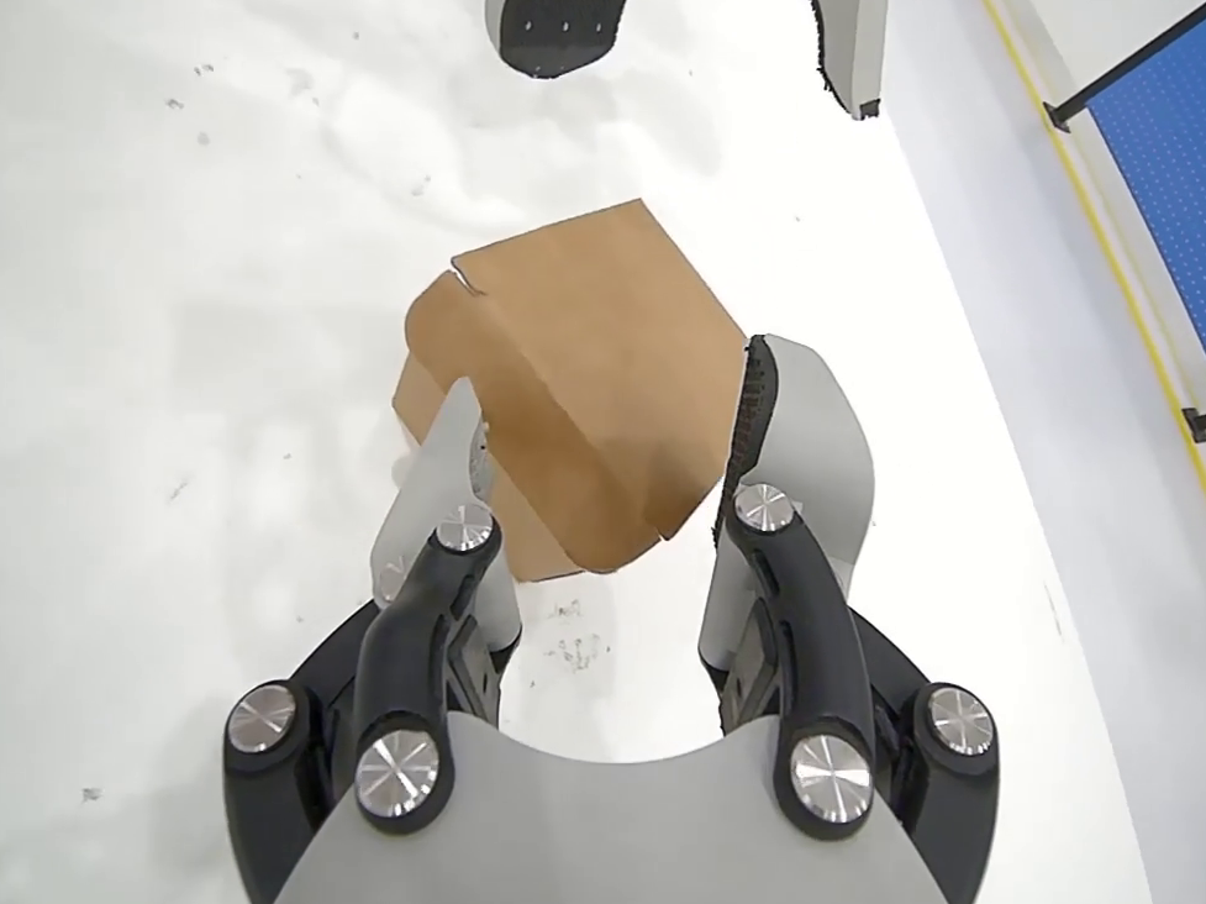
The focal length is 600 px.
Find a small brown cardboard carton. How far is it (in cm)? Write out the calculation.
Location: (604, 362)
Edges: (479, 250), (680, 526)
Span in pixels = √((680 − 479)² + (526 − 250)²) = 341 px
True span ≈ 8.1 cm
Distance = focal length × true span ÷ span in pixels = 600 × 8.1 ÷ 341 = 14.3 cm
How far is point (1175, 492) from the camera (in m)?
1.836
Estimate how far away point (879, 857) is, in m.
0.053
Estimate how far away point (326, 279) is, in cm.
21.9
